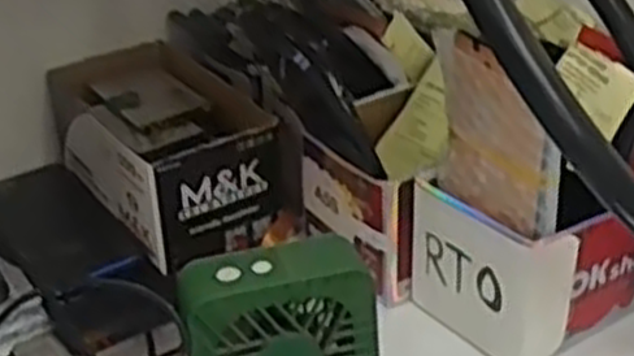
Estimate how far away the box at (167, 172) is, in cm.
72.0
